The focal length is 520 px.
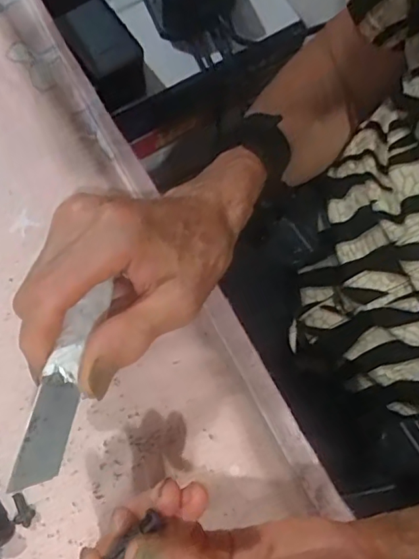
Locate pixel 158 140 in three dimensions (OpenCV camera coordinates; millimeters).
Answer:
(-56, -146, 581)

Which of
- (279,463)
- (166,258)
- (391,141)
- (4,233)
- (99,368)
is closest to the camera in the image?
(99,368)

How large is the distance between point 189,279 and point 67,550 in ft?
0.48

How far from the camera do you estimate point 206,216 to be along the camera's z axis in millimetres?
261

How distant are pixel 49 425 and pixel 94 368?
0.03 m

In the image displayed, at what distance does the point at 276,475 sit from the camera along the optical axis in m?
0.26

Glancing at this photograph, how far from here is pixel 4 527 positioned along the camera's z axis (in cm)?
23.5

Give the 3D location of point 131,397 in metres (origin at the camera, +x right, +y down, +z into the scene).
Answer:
(-0.041, 0.062, 0.266)

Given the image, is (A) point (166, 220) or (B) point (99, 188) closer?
(A) point (166, 220)

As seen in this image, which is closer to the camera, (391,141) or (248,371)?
(248,371)

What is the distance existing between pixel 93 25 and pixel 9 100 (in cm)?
19.7

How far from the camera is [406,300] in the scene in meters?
0.36

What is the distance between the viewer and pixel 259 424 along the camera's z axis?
27.0 cm

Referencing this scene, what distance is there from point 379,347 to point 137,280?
22.7 centimetres

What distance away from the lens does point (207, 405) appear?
0.878ft

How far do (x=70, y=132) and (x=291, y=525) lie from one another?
25.0 cm

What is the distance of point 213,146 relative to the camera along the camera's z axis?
1.999 feet

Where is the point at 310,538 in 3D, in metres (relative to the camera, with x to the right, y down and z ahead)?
(0.046, 0.116, 0.226)

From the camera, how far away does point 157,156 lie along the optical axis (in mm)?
595

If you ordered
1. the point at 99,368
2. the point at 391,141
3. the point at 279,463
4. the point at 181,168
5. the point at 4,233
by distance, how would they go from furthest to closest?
the point at 181,168 → the point at 391,141 → the point at 4,233 → the point at 279,463 → the point at 99,368

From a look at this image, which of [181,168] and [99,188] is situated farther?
[181,168]

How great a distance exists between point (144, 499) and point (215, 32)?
0.47 m

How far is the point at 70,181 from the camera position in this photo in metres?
0.31
